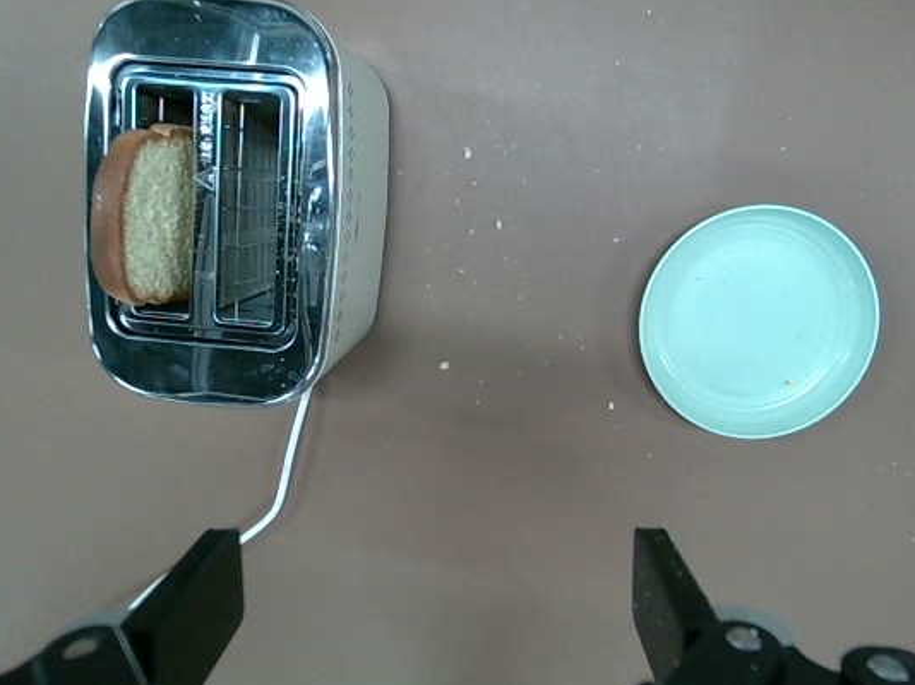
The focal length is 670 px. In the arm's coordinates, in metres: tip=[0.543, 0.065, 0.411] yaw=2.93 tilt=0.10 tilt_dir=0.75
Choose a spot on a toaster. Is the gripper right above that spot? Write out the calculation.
Toaster: at (283, 108)
Going straight down, the gripper lands at: (497, 284)
Error right in the image ≈ -0.115 m
Error up in the image ≈ 0.131 m
Image right, in the arm's axes = (cos(yaw), sin(yaw)) = (cos(2.93), sin(2.93)) = (-0.978, 0.210)
Image up, in the arm's axes = (-sin(yaw), cos(yaw)) = (-0.210, -0.978)
Move = error right × image right + error up × image up = -0.115 × (-0.978, 0.210) + 0.131 × (-0.210, -0.978) = (0.085, -0.152) m
Target = tip + move = (0.543, 0.065) + (0.085, -0.152) = (0.628, -0.087) m
Distance to move = √(0.085² + (-0.152)²) = 0.174 m
Lined up (within 0.02 m)? 0.174 ≥ 0.02, so no
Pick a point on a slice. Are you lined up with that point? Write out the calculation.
Slice: at (143, 189)
Going straight down, the gripper lands at: (497, 284)
Error right in the image ≈ -0.186 m
Error up in the image ≈ 0.087 m
Image right, in the arm's axes = (cos(yaw), sin(yaw)) = (cos(2.93), sin(2.93)) = (-0.978, 0.210)
Image up, in the arm's axes = (-sin(yaw), cos(yaw)) = (-0.210, -0.978)
Move = error right × image right + error up × image up = -0.186 × (-0.978, 0.210) + 0.087 × (-0.210, -0.978) = (0.164, -0.124) m
Target = tip + move = (0.543, 0.065) + (0.164, -0.124) = (0.707, -0.059) m
Distance to move = √(0.164² + (-0.124)²) = 0.206 m
Lined up (within 0.02 m)? 0.206 ≥ 0.02, so no
